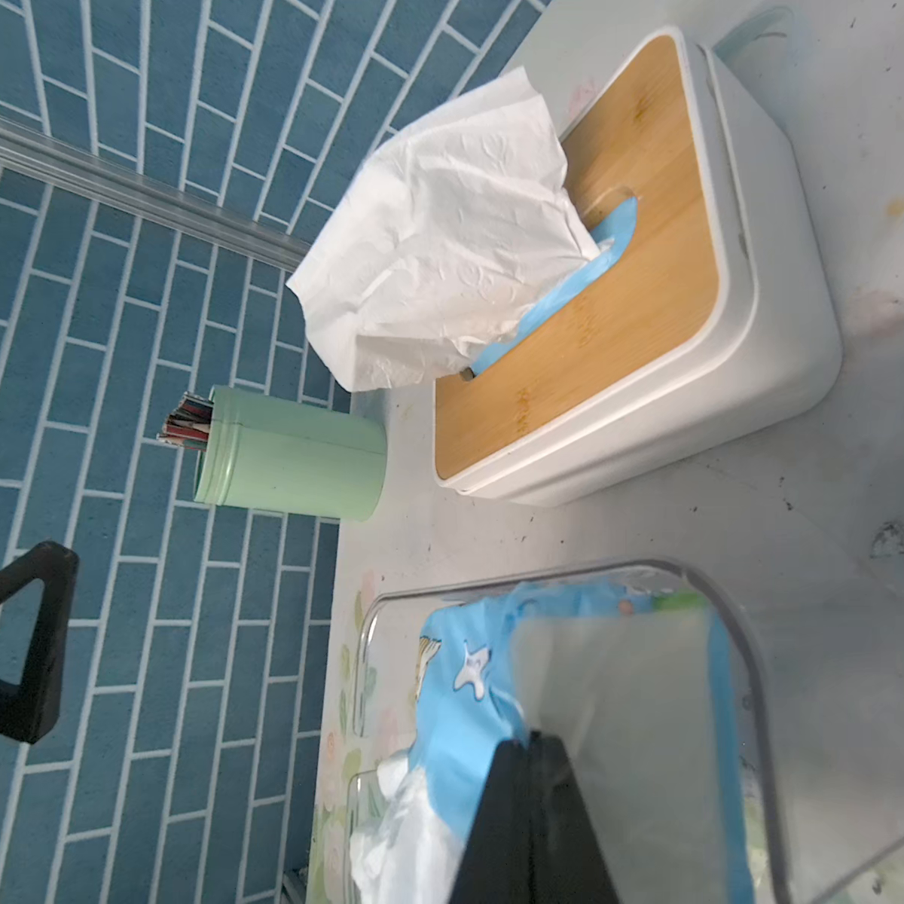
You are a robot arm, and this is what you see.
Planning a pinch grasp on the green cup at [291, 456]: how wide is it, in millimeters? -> about 98 millimeters
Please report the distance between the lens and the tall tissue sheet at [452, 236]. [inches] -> about 7.5 inches
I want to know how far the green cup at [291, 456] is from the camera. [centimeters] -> about 46.5 centimeters
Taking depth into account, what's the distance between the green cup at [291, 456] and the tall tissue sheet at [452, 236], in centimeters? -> about 33.8 centimeters
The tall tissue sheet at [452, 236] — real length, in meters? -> about 0.124 meters
